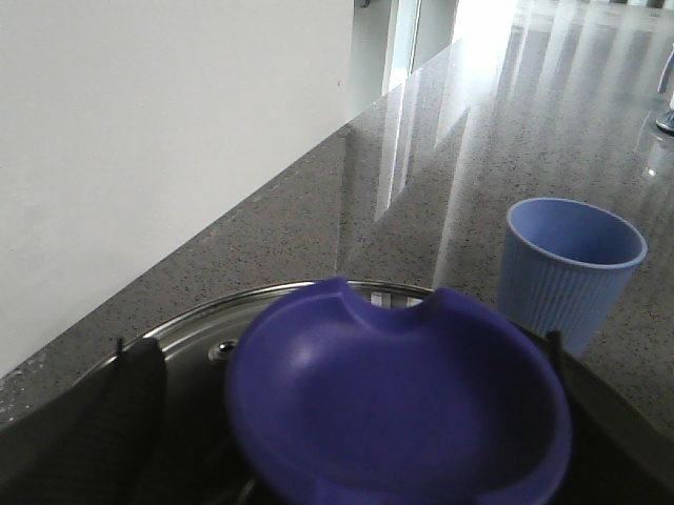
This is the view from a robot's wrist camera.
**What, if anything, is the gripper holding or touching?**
The gripper appears to be holding a dark blue-purple object with a notched upper edge.

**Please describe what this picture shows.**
A dark blue-purple object is seen between blurry black gripper fingers above a round, metal-rimmed vessel, with a light blue cup nearby on a speckled grey countertop.

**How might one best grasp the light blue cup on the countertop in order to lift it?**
Gently, by its sides or rim

**Range to the spot at x=400, y=404?**
94 mm.

